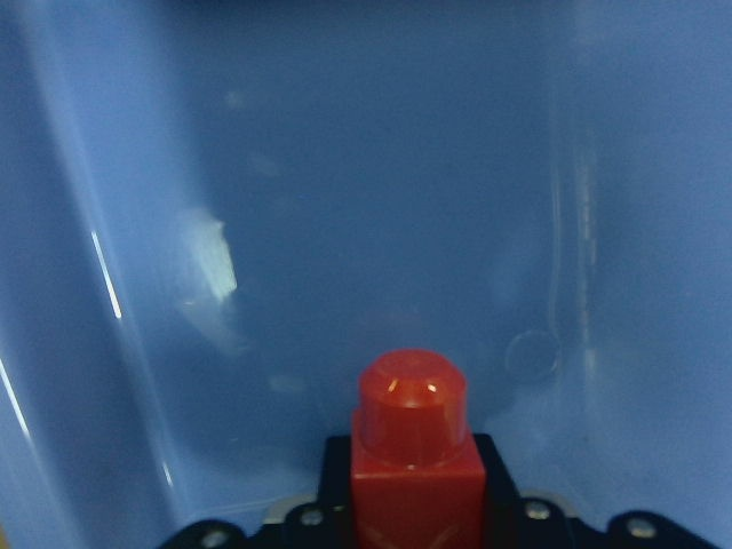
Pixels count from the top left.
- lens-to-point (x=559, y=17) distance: 14 cm
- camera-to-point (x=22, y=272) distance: 11 cm
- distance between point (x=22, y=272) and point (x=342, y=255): 7 cm
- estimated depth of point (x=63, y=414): 12 cm
